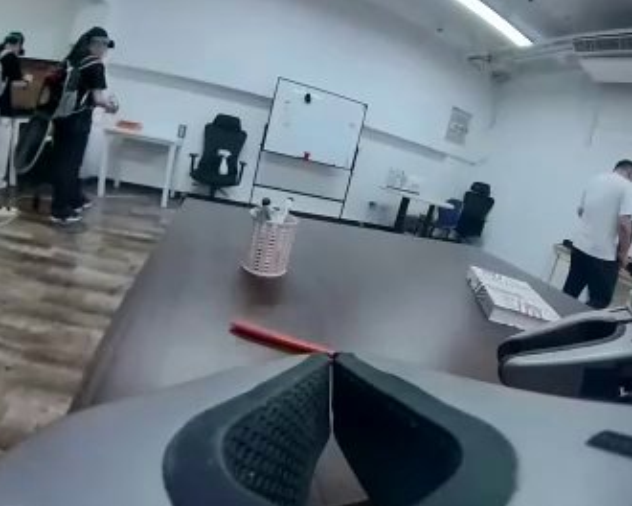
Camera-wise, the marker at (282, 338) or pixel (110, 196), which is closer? the marker at (282, 338)
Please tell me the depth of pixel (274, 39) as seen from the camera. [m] 2.87 metres
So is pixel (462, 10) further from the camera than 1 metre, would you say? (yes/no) yes
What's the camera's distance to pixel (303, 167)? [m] 3.59 metres
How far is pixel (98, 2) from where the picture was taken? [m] 2.02 metres
